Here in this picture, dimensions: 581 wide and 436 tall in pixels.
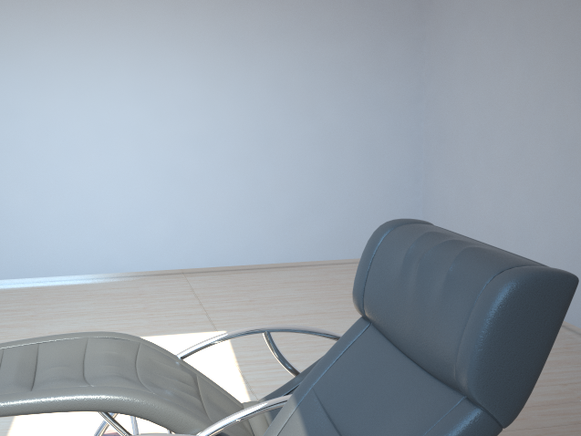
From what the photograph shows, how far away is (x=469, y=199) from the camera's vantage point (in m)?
6.88

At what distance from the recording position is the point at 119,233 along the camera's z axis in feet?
23.4

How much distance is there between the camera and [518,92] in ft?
19.9

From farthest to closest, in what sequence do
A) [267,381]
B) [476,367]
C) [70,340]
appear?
[267,381] > [70,340] > [476,367]

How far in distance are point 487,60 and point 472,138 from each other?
642 millimetres

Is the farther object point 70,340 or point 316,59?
point 316,59

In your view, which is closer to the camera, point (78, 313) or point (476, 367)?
point (476, 367)

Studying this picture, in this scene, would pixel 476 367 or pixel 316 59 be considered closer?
pixel 476 367

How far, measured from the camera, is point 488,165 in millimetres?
6542

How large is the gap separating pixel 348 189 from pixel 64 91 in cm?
271

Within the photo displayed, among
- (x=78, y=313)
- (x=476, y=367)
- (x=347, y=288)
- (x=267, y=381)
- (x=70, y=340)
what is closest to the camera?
(x=476, y=367)

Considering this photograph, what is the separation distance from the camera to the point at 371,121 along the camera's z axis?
758 centimetres

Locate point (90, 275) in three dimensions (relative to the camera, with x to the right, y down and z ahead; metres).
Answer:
(-1.79, 0.52, 7.12)

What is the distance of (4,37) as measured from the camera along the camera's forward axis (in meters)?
6.66

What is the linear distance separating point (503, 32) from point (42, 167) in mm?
3898

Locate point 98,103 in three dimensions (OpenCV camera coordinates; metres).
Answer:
(-1.66, -0.99, 6.93)

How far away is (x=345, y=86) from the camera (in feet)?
24.5

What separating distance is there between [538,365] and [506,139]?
4861mm

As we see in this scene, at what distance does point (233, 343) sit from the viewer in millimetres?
5243

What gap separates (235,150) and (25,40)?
6.64 feet

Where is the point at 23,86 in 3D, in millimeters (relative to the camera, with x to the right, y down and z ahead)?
(-2258, -1115, 6753)

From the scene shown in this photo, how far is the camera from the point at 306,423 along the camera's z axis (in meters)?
2.11

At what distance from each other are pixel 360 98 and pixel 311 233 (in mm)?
1316
